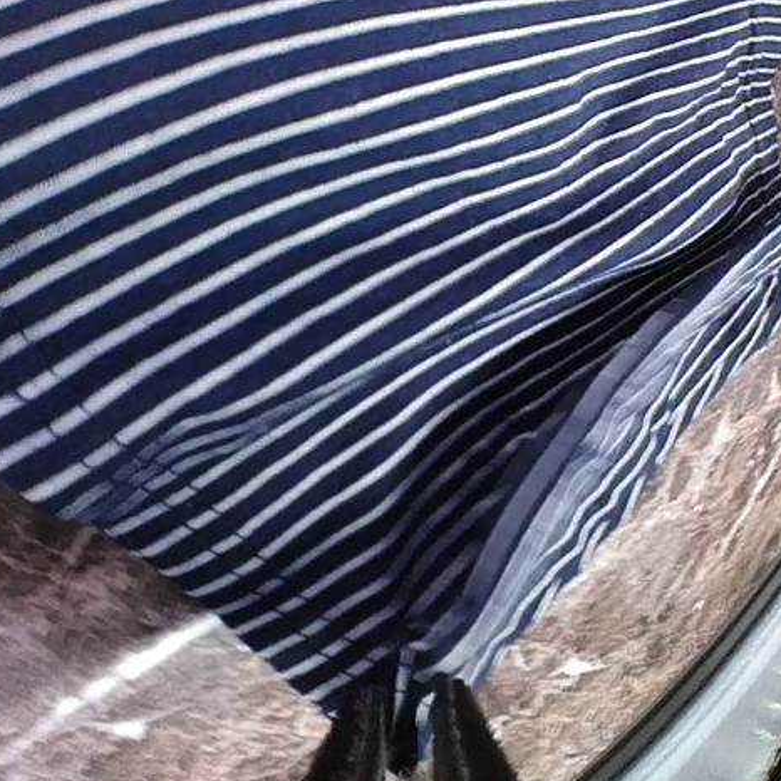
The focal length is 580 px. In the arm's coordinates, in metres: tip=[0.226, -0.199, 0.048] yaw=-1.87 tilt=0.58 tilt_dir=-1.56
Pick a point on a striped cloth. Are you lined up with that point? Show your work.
Striped cloth: at (341, 300)
Where the gripper would land: (402, 696)
Error right in the picture ~ 0.004 m
Error up in the picture ~ 0.067 m
Picture right, in the arm's axes = (cos(yaw), sin(yaw)) = (cos(-1.87), sin(-1.87)) = (-0.295, -0.956)
Picture up, in the arm's axes = (-sin(yaw), cos(yaw)) = (0.956, -0.295)
Move = error right * picture right + error up * picture up = 0.004 * (-0.295, -0.956) + 0.067 * (0.956, -0.295) = (0.063, -0.024) m
Goal = tip + move = (0.226, -0.199) + (0.063, -0.024) = (0.289, -0.223) m
Length of the move = sqrt(0.063**2 + (-0.024)**2) = 0.067 m
Lined up (within 0.02 m)? 0.067 >= 0.02, so no
